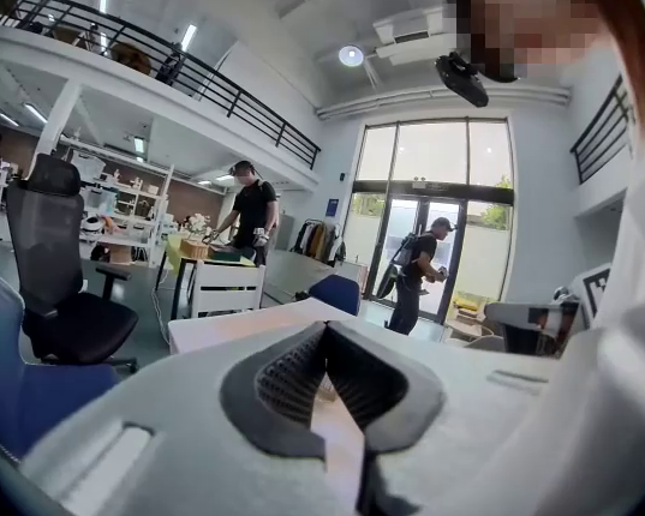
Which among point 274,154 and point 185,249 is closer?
point 185,249

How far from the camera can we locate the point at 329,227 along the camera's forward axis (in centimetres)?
409.6

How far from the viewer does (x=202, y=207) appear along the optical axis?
6243 mm

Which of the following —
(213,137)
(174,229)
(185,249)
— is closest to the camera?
(185,249)

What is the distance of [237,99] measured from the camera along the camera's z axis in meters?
2.56

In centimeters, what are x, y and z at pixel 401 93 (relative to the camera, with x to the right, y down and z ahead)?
(180.8, -368.5, 288.4)

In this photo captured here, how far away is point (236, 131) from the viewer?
8.611ft

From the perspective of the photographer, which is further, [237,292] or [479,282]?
[479,282]

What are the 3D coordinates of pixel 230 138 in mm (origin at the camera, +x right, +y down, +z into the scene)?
(-1707, -2120, 2651)

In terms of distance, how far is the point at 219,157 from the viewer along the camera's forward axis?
367.5 centimetres

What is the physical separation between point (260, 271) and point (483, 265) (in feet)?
12.32

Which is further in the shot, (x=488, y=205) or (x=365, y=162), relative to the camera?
(x=365, y=162)

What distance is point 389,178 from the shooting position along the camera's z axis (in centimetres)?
377.7

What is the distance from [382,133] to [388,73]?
165.8 cm

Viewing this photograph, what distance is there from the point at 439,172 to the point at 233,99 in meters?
4.57

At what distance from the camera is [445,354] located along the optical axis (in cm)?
58.2

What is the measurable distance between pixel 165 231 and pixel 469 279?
27.370ft

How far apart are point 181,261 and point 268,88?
4407mm

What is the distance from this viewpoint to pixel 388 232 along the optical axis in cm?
382.9

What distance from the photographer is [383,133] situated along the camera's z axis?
12.917 ft

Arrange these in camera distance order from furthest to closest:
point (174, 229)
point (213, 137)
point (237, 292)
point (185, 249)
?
1. point (174, 229)
2. point (213, 137)
3. point (185, 249)
4. point (237, 292)

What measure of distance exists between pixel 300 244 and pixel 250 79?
3.99m

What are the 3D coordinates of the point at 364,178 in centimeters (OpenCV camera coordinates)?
(106.9, -201.2, 422.3)
